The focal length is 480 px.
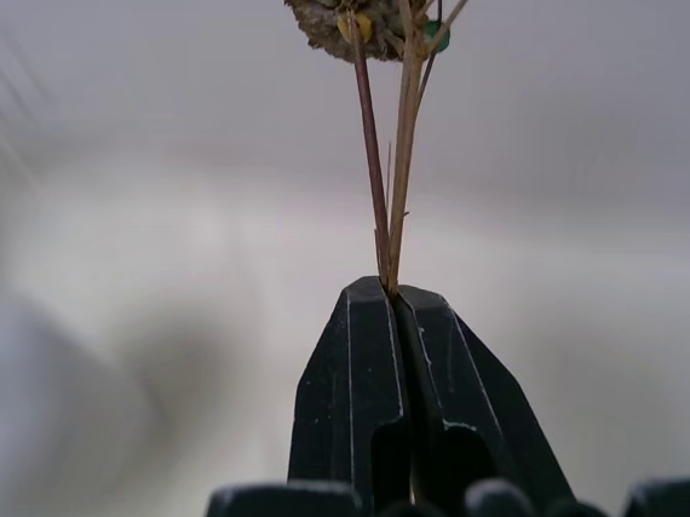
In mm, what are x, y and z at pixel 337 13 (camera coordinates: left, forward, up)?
(2, 113, 58)

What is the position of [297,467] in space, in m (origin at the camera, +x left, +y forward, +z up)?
(0.006, 0.058, -0.025)

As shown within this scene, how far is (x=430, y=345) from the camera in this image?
70mm

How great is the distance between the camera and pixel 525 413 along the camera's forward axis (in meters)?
0.064

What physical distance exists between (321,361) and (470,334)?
0.023m

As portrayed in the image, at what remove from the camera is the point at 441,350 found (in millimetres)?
69

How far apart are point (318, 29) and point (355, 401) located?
0.307ft

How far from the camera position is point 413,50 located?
0.102 m

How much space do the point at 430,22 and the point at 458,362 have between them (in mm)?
78

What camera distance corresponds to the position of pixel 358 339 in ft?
0.235

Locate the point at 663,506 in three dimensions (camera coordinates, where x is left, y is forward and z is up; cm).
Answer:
(-3.2, 4.7, -2.5)

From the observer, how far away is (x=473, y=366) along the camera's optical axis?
68 mm

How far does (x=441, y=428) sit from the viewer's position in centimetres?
6.1

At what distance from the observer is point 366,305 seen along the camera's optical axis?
79mm

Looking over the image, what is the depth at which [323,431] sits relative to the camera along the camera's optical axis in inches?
2.40

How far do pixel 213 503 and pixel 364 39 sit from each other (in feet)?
0.333
